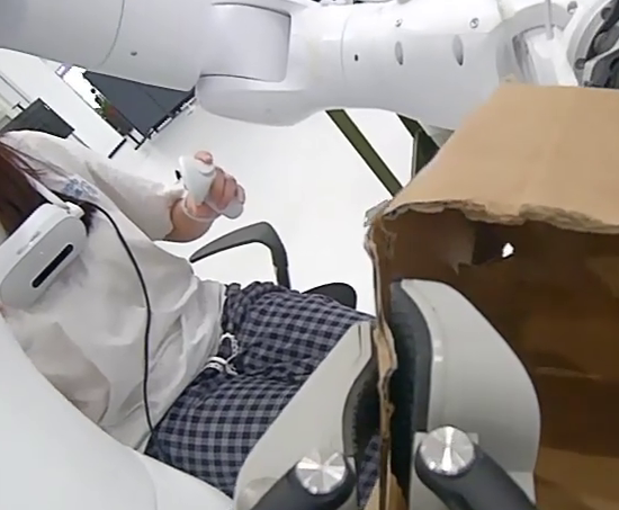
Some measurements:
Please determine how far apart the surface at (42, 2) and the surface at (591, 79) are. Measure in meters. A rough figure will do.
The distance is about 0.34 meters.

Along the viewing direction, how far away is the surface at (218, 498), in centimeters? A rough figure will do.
38 centimeters, roughly.

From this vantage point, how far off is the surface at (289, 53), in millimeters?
Roughly 450 millimeters from the viewpoint.

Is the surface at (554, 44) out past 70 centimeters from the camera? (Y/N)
N

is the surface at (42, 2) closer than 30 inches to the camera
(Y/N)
Y

